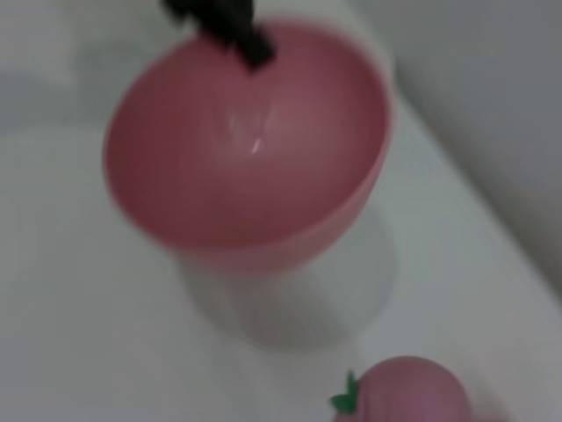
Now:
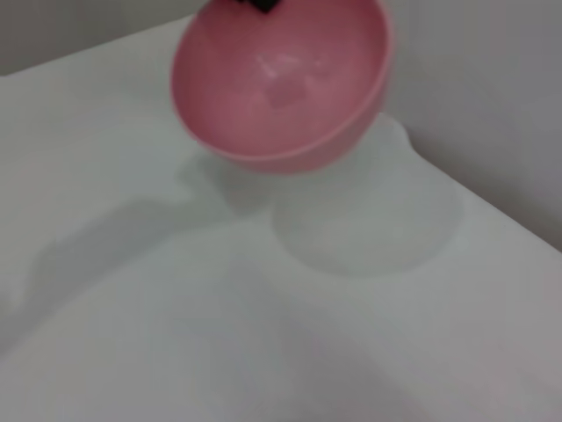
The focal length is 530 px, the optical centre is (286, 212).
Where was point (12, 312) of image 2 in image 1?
out of view
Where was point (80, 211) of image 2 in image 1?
[31, 48]
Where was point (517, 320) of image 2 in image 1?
[459, 261]
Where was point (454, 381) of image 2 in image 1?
[390, 304]
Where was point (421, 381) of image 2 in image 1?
[361, 299]
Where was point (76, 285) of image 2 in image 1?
[19, 129]
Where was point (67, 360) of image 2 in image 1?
[1, 207]
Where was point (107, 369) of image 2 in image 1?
[45, 226]
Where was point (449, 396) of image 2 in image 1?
[383, 318]
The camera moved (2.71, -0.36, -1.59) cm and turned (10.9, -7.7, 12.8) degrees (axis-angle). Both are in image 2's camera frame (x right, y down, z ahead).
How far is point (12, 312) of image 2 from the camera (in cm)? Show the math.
Same point in image 1: out of view, so can't triangulate
Estimated depth ≈ 40.7 cm
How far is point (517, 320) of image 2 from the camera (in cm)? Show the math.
Same point in image 1: (459, 261)
Lens distortion: small
With the camera's turn undone = (459, 261) rotated by (-10.9, 7.7, -12.8) degrees = (567, 319)
Shift in x = 567 − 517 = 50 px
Pixels from centre = 567 − 286 = 281 px
Depth = (focal length × move right − pixels from centre × move ahead) ÷ shift = (530 × 2.71 − 281 × (-1.59)) ÷ 50 = (1436.3 − (-446.79)) ÷ 50 = 1883.09 ÷ 50 = 37.7 cm
